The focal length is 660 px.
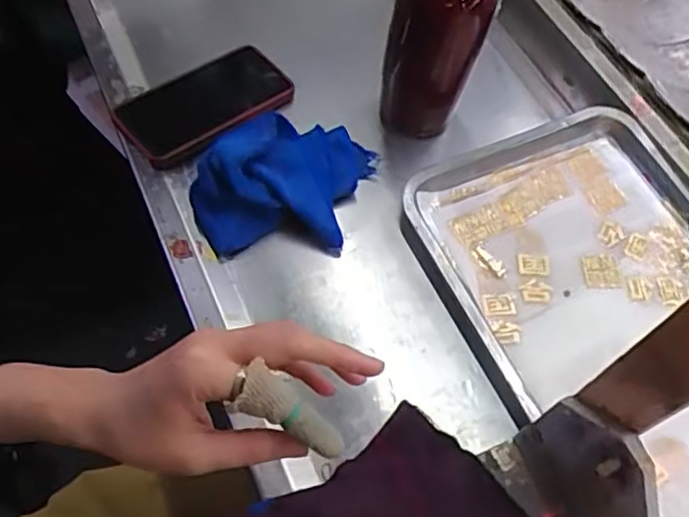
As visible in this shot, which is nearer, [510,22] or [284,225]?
[284,225]

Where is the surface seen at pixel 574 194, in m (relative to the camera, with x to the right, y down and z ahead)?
(0.217, -0.061, 0.618)

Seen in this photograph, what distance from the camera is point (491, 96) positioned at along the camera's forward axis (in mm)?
805

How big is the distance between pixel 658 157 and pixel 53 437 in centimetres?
57.9

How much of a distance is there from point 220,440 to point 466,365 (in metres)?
0.24

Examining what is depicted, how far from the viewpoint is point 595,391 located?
1.333ft

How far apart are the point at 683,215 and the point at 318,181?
34.3cm

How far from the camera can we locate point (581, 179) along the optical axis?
0.62 metres

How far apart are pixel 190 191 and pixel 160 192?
1.00 inches

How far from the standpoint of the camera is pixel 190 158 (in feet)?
1.98

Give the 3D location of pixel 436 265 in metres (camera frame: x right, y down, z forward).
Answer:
(0.080, 0.006, 0.566)

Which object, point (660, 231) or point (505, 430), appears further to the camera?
point (660, 231)

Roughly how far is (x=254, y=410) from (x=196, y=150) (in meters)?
0.33

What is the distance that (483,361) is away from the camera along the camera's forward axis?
0.53 meters

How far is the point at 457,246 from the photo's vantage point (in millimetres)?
582

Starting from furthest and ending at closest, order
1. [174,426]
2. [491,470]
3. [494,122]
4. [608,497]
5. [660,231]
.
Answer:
[494,122] → [660,231] → [491,470] → [608,497] → [174,426]

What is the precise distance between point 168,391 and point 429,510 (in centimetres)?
20.4

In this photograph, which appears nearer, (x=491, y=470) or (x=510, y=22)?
(x=491, y=470)

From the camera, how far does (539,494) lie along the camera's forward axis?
47.2 centimetres

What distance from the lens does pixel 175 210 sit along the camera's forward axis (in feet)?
1.91

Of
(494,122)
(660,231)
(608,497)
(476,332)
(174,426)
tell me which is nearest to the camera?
(174,426)

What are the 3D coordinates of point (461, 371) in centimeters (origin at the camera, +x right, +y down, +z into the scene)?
(9.6, 9.3, 53.4)

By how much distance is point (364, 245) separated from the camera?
0.58m
